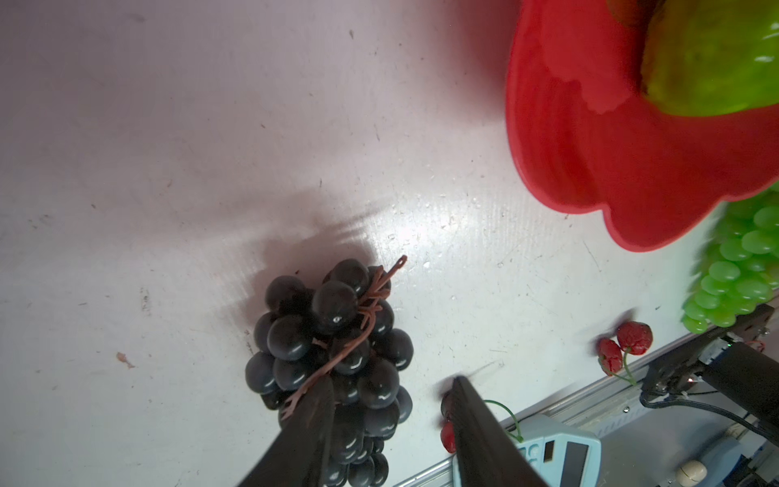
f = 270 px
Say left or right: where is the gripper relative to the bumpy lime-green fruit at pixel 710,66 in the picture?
left
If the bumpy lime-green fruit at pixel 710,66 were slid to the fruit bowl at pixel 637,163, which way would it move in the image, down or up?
down
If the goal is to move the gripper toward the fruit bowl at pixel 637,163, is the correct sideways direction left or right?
right
